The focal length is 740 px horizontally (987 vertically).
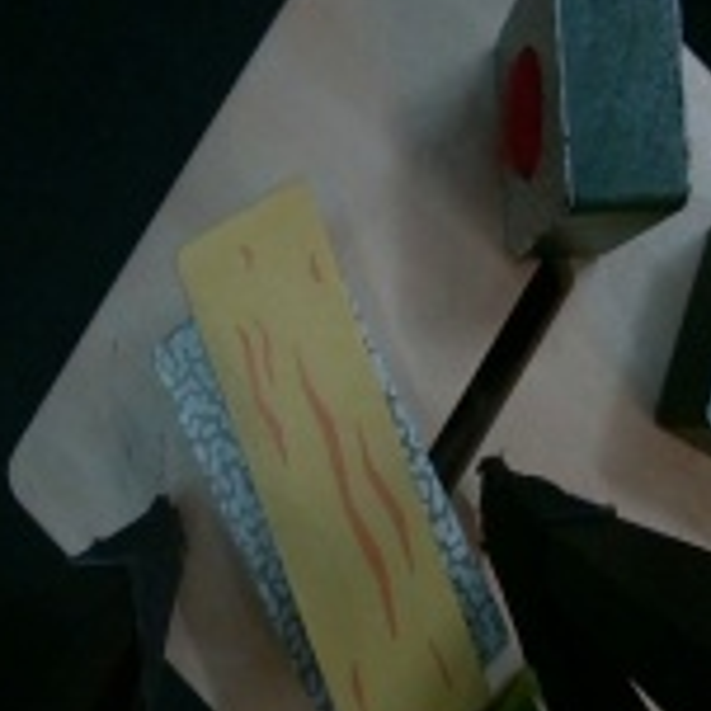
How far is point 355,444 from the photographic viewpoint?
5.01 inches

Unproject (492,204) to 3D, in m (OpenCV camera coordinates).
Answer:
(0.030, -0.025, 0.165)

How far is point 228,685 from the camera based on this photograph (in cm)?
15.6

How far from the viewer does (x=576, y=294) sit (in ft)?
0.542

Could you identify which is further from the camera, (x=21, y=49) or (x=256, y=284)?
(x=21, y=49)

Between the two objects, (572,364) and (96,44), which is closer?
(572,364)

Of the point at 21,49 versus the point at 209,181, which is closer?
the point at 209,181

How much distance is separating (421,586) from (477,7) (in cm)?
9.7

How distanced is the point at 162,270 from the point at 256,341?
0.141 ft

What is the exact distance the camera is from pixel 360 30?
0.543ft

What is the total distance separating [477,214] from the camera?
0.164 meters

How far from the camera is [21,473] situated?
15.7 centimetres

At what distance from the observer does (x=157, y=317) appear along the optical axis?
159mm

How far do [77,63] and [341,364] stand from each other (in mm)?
178

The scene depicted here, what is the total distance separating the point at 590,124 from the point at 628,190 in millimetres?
10

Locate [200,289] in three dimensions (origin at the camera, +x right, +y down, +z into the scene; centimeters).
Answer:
(-2.7, -0.9, 12.8)

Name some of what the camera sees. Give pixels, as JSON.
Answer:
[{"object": "wooden board", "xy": [185, 266]}]

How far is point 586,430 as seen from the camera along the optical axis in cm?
16.4
